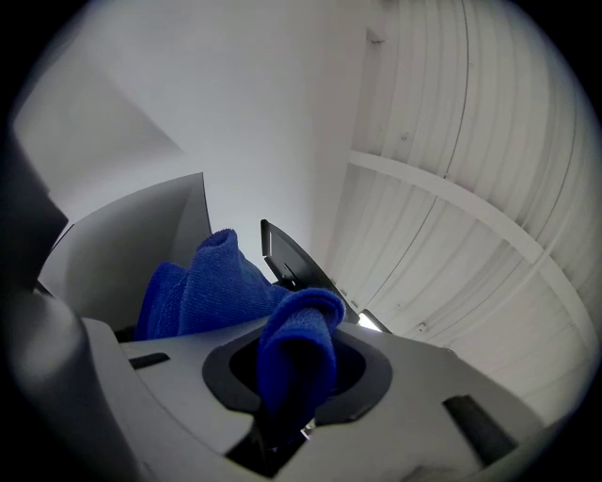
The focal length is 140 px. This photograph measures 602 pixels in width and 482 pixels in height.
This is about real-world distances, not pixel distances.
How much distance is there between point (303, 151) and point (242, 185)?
1.438 ft

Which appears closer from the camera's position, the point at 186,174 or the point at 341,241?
the point at 186,174

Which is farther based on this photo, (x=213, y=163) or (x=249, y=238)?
(x=249, y=238)

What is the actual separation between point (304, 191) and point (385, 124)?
84.7 centimetres

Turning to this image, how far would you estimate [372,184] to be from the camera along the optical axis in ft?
3.618

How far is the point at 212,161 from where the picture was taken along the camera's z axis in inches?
21.91

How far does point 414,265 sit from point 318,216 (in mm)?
925

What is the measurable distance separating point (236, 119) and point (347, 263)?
5.441 ft

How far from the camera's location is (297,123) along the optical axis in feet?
2.244

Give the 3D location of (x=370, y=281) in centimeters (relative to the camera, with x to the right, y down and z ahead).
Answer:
(73.8, 43.0, 143.9)

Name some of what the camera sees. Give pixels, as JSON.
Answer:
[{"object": "cloth", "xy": [207, 282]}]

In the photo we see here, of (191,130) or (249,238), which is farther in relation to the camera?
(249,238)

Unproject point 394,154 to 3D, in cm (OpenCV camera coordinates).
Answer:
(69.5, -65.9, 86.4)

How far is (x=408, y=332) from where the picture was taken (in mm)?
1124

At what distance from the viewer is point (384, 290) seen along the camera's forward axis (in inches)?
51.40

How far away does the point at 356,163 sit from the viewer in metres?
1.034

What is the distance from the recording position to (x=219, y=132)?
502 mm

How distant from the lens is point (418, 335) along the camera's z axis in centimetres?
103.0
